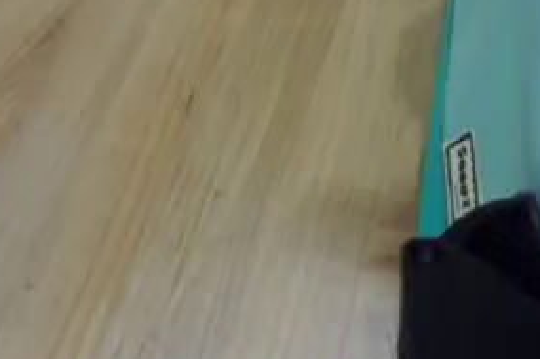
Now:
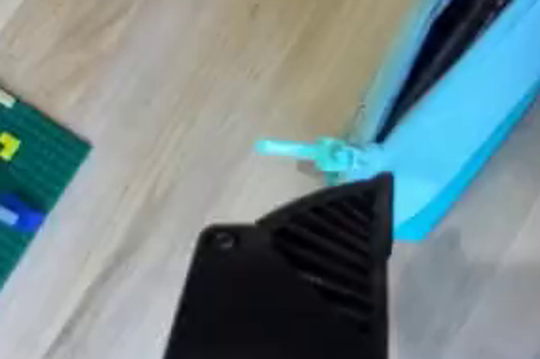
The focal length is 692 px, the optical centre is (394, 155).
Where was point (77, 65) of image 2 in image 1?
out of view
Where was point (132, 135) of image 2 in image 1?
[9, 349]
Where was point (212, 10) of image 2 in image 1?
[118, 120]
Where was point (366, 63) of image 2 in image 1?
[387, 131]
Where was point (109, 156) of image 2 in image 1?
out of view
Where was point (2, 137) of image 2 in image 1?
out of view
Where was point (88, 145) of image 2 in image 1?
out of view
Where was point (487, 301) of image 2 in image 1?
out of view
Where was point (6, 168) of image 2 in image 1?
out of view
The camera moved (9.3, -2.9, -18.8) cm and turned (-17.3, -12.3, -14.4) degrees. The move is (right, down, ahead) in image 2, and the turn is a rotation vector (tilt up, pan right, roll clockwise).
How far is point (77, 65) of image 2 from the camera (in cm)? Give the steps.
In image 1: out of view, so can't triangulate
Depth by eye ≈ 51.2 cm
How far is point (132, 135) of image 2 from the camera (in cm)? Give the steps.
In image 1: (9, 349)
Lens distortion: small
Without the rotation = (9, 349) rotated by (17.3, 12.3, 14.4) degrees = (183, 56)
Disparity in y = 56 - 135 = -79 px
Pixels from centre = 56 - 155 = -99 px
Depth = (focal length × move down - pixels from centre × move ahead) / disparity = (692 × (-2.9) - (-99) × (-18.8)) / (-79) = (-2006.8 - 1861.2) / (-79) = -3868 / (-79) = 49.0 cm
